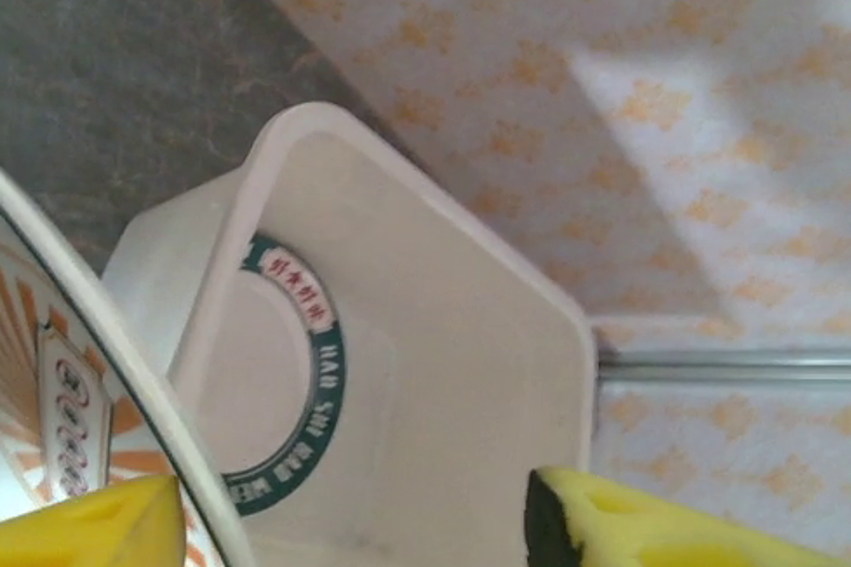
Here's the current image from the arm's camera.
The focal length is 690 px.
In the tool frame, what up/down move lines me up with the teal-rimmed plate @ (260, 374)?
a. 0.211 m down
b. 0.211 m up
a.
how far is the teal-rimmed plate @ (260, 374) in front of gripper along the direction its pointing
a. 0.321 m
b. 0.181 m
a.
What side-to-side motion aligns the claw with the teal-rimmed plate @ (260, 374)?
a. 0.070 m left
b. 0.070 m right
a.
